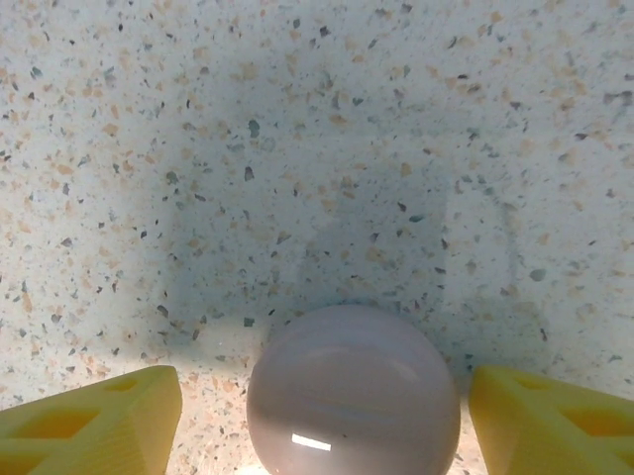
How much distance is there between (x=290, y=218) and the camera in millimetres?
102

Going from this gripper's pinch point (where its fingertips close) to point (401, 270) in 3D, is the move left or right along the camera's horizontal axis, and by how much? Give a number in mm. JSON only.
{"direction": "right", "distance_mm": 20}

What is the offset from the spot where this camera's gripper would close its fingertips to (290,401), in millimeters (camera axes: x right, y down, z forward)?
(-7, 0, -10)

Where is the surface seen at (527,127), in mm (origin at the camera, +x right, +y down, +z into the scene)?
(49, -27, 91)

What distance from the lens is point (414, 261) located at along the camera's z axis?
0.097m

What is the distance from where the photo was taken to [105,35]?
0.107 metres

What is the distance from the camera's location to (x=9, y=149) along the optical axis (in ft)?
0.377

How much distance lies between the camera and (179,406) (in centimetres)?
9.5

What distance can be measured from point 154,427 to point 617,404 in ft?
0.294

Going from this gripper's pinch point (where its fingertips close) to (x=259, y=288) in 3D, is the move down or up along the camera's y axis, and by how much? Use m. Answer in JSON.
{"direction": "up", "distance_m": 0.022}

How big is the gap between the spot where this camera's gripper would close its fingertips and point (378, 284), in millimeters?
28

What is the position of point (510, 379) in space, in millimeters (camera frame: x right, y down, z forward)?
(40, 29, 80)

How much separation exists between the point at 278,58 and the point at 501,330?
8.8 cm

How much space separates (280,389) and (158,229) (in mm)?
57

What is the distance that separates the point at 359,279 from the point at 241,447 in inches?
2.33

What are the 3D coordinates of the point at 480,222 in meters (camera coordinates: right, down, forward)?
(0.039, -0.005, 0.094)

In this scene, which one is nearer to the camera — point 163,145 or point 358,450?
point 358,450

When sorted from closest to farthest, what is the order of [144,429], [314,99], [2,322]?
[144,429], [314,99], [2,322]

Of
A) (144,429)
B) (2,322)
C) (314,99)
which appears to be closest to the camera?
(144,429)

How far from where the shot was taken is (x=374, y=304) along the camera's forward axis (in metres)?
0.100

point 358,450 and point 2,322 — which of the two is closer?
point 358,450

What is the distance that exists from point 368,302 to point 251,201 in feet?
0.133

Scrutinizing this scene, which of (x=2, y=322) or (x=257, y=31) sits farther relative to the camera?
(x=2, y=322)

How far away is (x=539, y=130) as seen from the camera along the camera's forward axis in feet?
0.296

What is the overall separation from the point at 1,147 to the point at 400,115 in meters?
0.117

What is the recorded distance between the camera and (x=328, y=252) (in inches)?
3.97

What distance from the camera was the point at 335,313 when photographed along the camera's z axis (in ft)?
0.295
